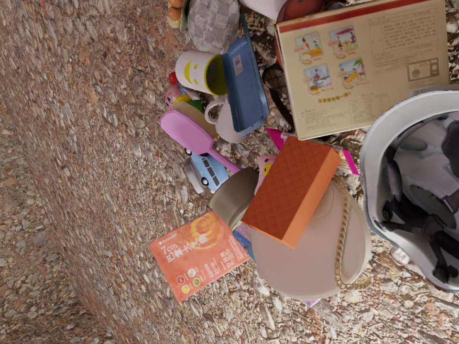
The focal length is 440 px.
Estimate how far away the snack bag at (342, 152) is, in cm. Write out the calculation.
Edge pixels: (268, 134), (354, 163)
Real size ≈ 16.8 cm
Size in the image = √((354 − 268)² + (163 − 134)²) = 91 px
Distance = focal length × real size ÷ size in the image = 440 × 16.8 ÷ 91 = 81.2 cm
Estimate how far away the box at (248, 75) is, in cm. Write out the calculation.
Edge pixels: (240, 14), (264, 123)
Real size ≈ 19.7 cm
Size in the image = √((264 − 240)² + (123 − 14)²) = 112 px
Distance = focal length × real size ÷ size in the image = 440 × 19.7 ÷ 112 = 77.4 cm
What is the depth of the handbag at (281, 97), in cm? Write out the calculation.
Edge pixels: (270, 65), (327, 142)
Real size ≈ 16.7 cm
Size in the image = √((327 − 270)² + (142 − 65)²) = 96 px
Distance = focal length × real size ÷ size in the image = 440 × 16.7 ÷ 96 = 76.5 cm
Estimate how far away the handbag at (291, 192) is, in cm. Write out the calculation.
Edge pixels: (317, 142), (268, 236)
Real size ≈ 18.0 cm
Size in the image = √((317 − 268)² + (236 − 142)²) = 106 px
Distance = focal length × real size ÷ size in the image = 440 × 18.0 ÷ 106 = 74.7 cm
